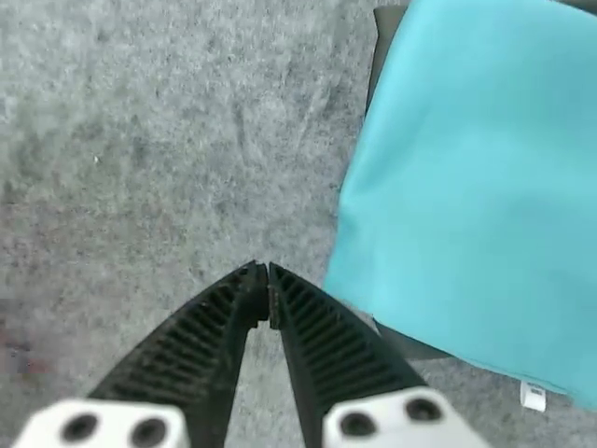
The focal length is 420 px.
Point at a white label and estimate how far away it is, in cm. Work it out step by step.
Pixel: (534, 397)
Endpoints: (520, 393), (545, 400)
Apparent size = √((545 - 520)² + (400 - 393)²) = 26 px
True size ≈ 1.2 cm
Depth = focal length · true size / apparent size = 420 · 1.2 / 26 = 19.4 cm
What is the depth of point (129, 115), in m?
0.19
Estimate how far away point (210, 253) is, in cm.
20.5
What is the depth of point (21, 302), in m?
0.21
